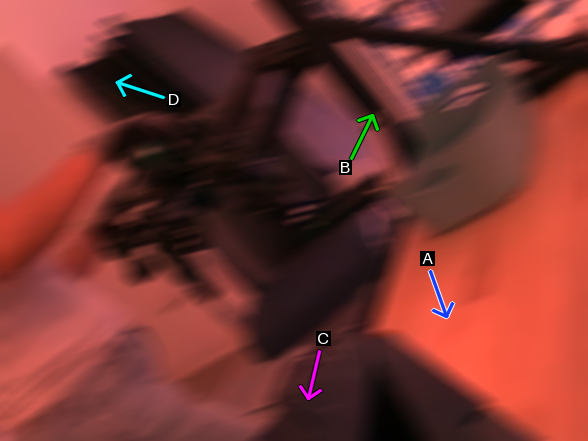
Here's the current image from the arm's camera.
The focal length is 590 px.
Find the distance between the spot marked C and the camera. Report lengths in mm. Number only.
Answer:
76
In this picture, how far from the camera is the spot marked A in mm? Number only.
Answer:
472
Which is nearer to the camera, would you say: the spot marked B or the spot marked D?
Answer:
spot marked B
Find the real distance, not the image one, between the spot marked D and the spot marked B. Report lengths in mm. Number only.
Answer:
2521
